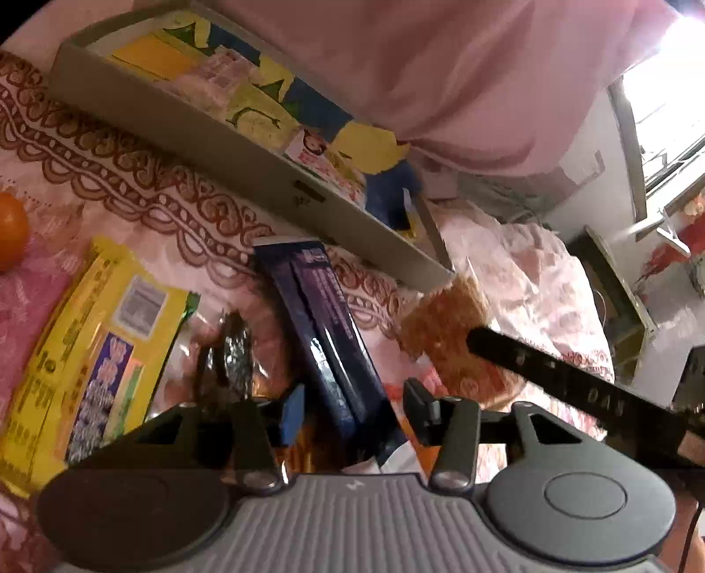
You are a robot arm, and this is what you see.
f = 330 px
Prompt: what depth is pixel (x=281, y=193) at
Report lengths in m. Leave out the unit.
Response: 0.185

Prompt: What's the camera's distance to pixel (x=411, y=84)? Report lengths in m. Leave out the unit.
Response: 0.364

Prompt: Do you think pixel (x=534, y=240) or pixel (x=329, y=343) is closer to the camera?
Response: pixel (x=329, y=343)

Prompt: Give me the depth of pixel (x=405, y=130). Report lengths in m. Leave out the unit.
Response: 0.410

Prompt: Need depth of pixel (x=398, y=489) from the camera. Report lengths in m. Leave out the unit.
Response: 0.058

